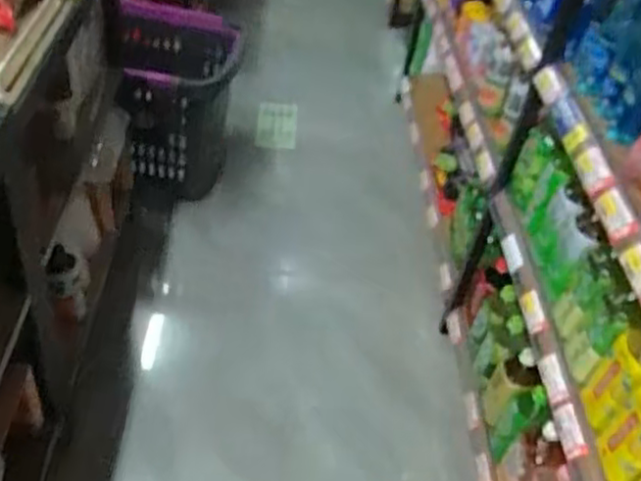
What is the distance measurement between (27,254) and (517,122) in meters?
1.076

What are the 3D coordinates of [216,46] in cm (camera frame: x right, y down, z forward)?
(-29.4, -54.3, 194.3)

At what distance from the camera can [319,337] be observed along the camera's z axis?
2003mm

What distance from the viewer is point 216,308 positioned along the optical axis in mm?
2037

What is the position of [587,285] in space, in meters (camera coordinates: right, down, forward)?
(0.444, 0.076, 1.240)

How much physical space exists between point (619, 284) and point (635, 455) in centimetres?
25.4

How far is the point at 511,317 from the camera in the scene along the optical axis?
5.201ft

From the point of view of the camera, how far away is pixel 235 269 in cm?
213.5

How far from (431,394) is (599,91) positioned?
2.746 ft

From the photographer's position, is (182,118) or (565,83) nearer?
(565,83)

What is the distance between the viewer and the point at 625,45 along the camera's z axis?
1237mm

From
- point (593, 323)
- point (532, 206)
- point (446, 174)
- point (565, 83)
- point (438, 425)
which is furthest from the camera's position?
point (446, 174)

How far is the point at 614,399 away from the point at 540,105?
25.44 inches

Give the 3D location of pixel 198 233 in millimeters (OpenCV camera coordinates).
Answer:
(-389, -21, 2191)

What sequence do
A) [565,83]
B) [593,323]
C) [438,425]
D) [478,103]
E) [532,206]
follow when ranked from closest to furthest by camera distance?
[593,323]
[565,83]
[532,206]
[438,425]
[478,103]

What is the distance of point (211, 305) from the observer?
2044 mm

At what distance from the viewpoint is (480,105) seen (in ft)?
6.264

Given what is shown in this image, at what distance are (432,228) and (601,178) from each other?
936 millimetres

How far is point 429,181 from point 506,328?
29.55 inches

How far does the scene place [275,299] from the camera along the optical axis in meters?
2.091

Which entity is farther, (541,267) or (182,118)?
(182,118)

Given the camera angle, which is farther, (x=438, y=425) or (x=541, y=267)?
(x=438, y=425)

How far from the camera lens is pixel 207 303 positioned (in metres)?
2.045
